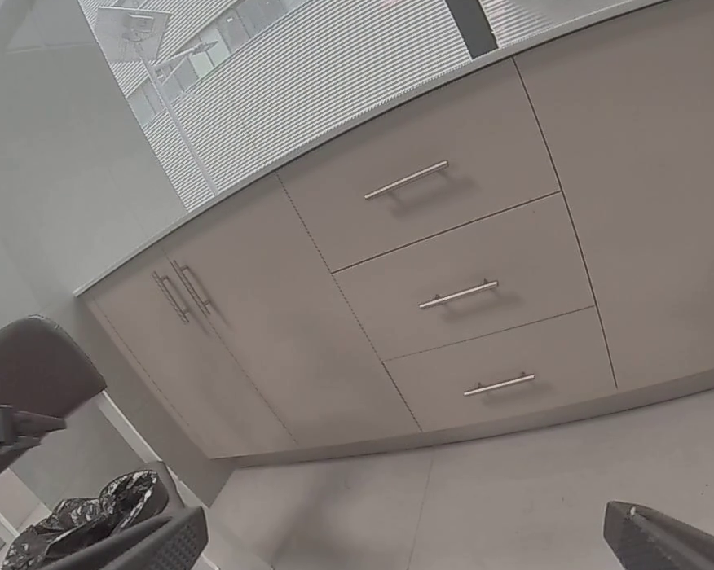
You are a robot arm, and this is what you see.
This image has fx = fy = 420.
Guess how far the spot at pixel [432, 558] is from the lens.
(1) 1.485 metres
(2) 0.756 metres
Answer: 2
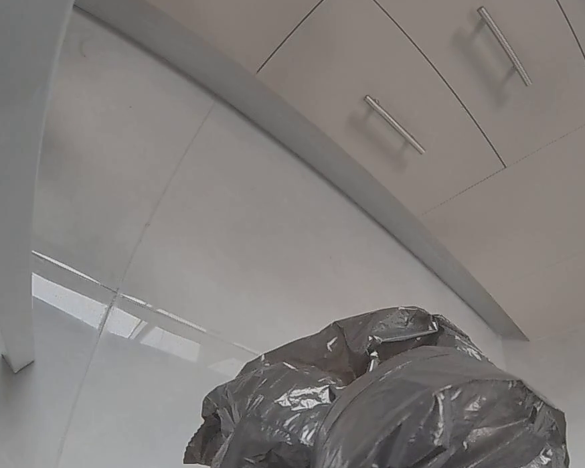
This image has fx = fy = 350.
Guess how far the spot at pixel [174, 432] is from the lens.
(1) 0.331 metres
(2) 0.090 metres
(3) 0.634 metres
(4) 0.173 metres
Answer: 1
